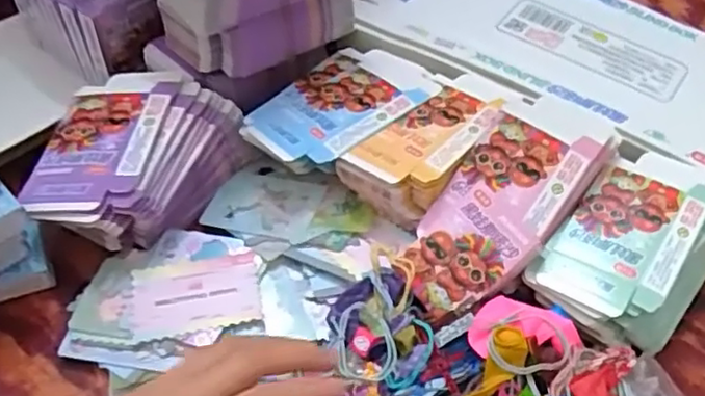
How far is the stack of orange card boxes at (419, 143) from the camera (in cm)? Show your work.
Edges: (483, 79), (379, 214)
Real size ≈ 14.1 cm
Size in the image = √((483 - 379)² + (214 - 79)²) = 170 px
Focal length ≈ 670 px
Distance from the camera = focal length × real size / size in the image = 670 × 14.1 / 170 = 55.6 cm
